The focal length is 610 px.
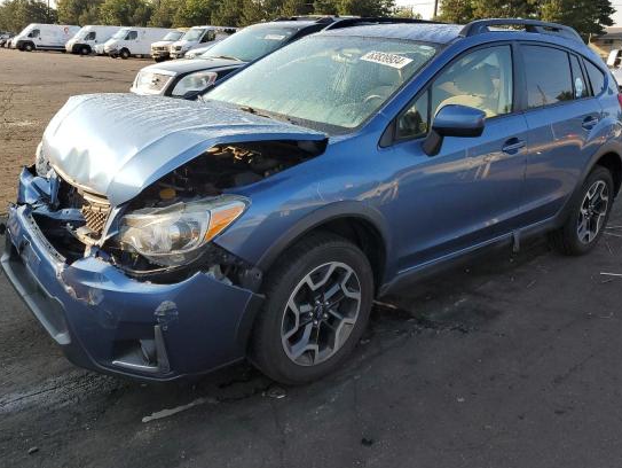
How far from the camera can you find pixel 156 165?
2.64m

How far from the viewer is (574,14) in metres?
66.4

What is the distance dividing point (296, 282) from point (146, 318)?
27.8 inches

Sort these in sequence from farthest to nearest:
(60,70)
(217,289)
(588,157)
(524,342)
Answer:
(60,70) > (588,157) > (524,342) > (217,289)

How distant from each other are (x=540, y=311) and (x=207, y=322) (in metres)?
2.49

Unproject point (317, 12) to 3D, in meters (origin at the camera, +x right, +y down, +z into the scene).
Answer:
(0.88, -28.07, 76.86)

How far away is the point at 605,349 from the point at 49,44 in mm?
52536

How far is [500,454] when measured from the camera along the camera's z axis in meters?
2.67

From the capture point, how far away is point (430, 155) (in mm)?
3380

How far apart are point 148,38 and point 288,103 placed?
43.3 metres

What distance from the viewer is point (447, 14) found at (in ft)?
248

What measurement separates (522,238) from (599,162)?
4.20 feet

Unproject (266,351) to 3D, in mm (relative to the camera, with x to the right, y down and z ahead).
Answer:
(-207, 545, 2839)

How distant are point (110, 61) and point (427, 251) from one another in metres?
36.5

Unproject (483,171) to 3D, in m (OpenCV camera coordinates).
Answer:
(1.07, -0.39, 3.74)

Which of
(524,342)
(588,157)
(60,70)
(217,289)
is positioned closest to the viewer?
(217,289)

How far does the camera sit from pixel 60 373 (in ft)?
10.5

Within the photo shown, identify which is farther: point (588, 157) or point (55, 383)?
point (588, 157)

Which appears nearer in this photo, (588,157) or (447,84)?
(447,84)

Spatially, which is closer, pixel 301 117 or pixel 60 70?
pixel 301 117

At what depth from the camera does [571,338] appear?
3.73m

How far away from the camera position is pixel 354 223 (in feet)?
10.4

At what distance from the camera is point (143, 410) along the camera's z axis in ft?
9.57
